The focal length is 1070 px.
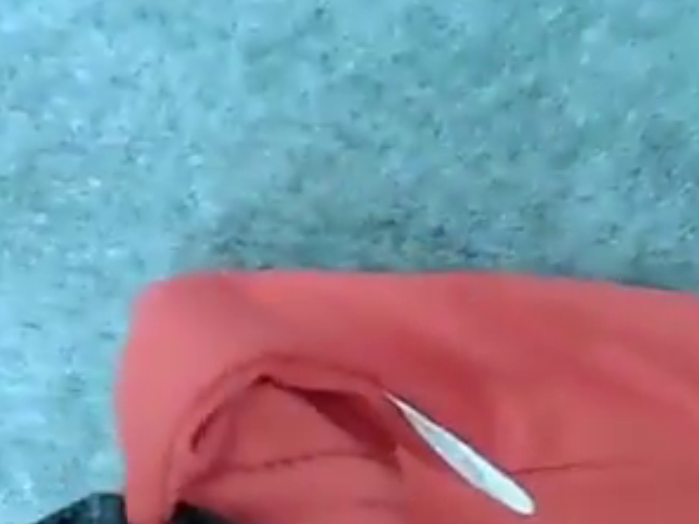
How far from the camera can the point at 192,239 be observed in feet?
0.521

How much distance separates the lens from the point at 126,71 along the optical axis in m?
0.149

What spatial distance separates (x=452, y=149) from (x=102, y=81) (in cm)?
5.1

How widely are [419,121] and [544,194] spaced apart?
0.86 inches

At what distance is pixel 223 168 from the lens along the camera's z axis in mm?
156

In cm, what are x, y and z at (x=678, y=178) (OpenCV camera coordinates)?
(4.7, -1.2, 16.6)

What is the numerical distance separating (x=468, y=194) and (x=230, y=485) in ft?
0.180

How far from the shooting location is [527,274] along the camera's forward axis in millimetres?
167

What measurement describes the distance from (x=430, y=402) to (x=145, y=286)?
4.6cm

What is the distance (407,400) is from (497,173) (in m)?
0.036

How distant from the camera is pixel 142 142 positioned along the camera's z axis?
0.153 m

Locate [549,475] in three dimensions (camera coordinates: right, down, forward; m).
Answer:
(0.028, 0.031, 0.159)

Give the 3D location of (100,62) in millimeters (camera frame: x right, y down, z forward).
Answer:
(-35, -28, 149)

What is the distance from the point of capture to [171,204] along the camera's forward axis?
0.513 feet

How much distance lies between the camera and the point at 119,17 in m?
0.147

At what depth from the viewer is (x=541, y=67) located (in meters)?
0.158

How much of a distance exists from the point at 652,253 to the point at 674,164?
0.54 inches

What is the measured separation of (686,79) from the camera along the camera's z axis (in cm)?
16.1
